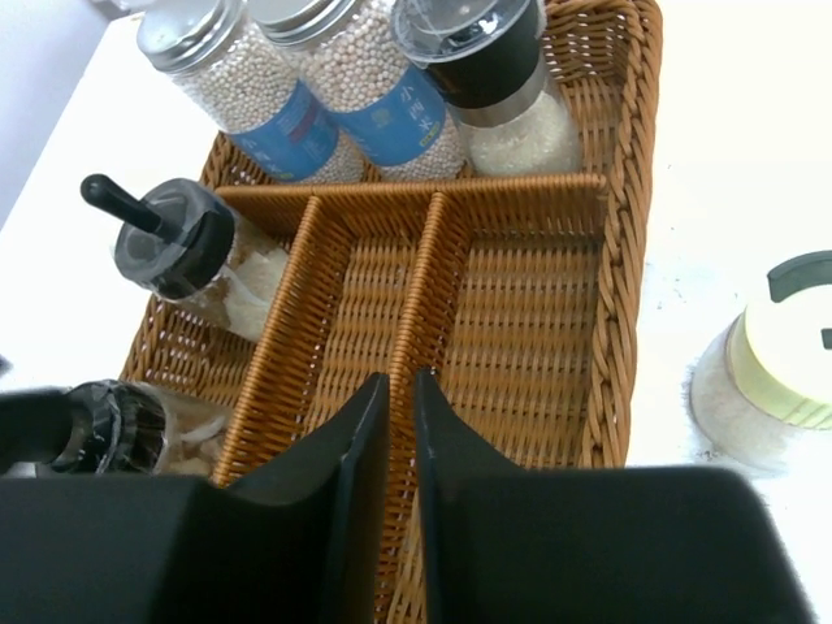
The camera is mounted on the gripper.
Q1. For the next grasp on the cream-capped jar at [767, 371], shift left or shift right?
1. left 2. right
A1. 2

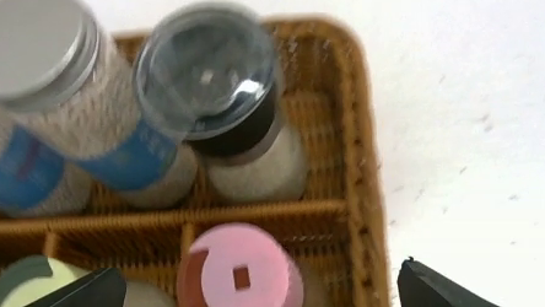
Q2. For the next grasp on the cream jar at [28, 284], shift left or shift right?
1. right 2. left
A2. 2

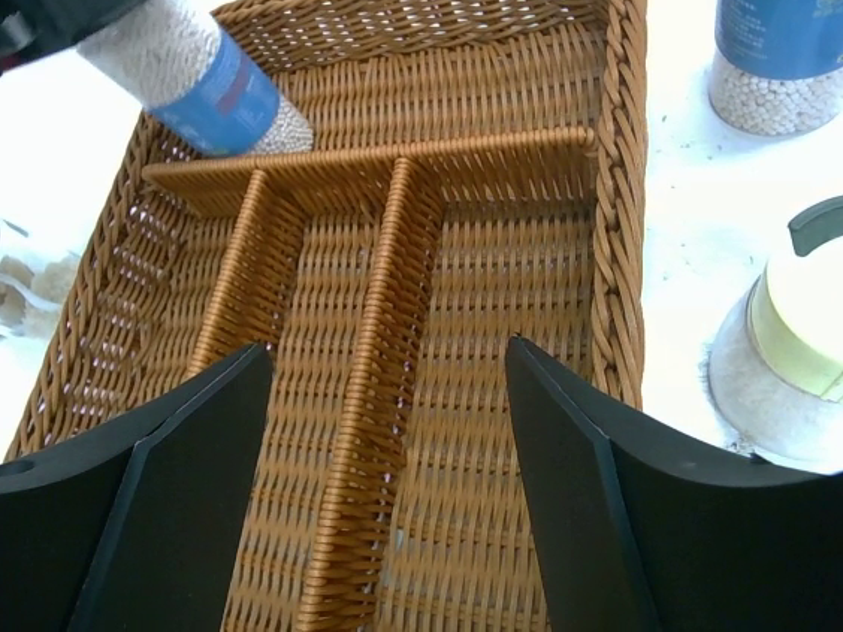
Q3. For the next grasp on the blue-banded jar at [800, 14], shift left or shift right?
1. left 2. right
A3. 2

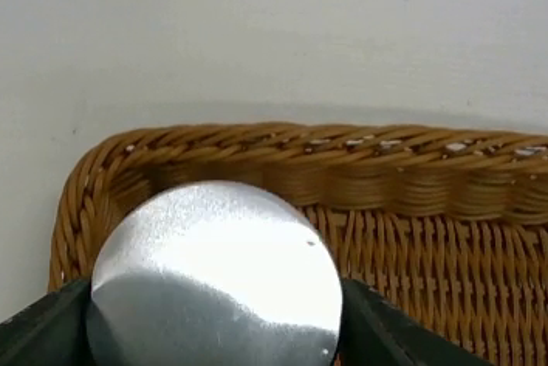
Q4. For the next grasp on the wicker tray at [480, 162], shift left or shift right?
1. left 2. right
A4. 2

